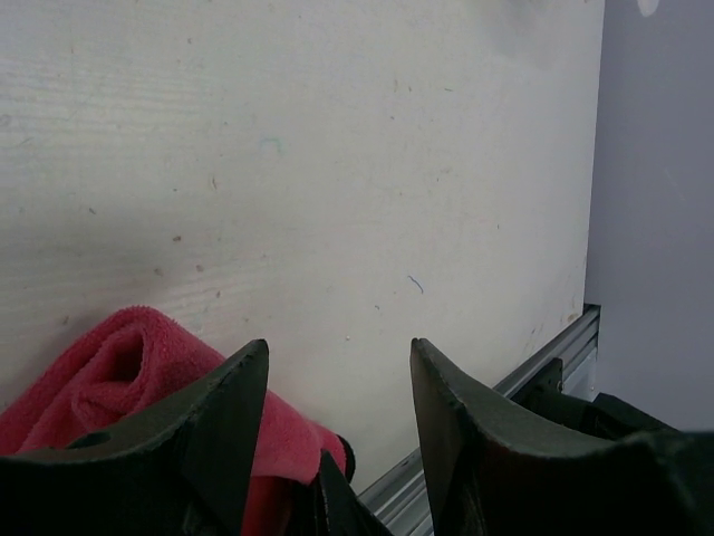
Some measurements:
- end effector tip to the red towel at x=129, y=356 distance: 7 cm
